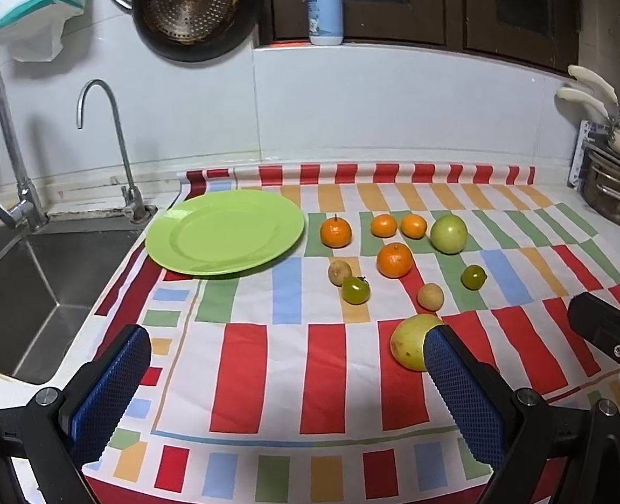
Measured from the camera, the surface at (62, 381) is 23.7 cm away.
The steel sink at pixel (6, 287) lies at roughly 44.4 cm from the camera.
The camera sees the yellow pear at pixel (409, 343) at a depth of 25.1 cm.
